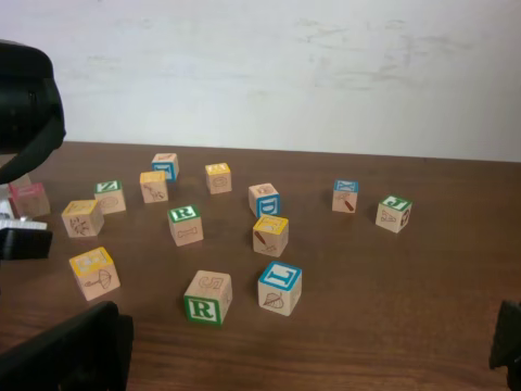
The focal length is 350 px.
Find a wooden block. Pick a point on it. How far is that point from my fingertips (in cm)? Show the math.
Where the fingertips would meet: at (293, 323), depth ≈ 9.5 cm
Wooden block: at (208, 291), depth ≈ 28.9 cm
Ahead = object depth - fingertip depth = 28.9 - 9.5 = 19.4 cm
Right of the fingertips ≈ -7.0 cm
Down from the fingertips ≈ 4.5 cm
Total distance = √(ahead² + right² + down²) = √(19.4² + (-7.0)² + 4.5²) = 21.1 cm
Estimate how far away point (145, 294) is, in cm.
32.5
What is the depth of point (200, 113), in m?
0.605
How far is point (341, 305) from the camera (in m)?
0.320
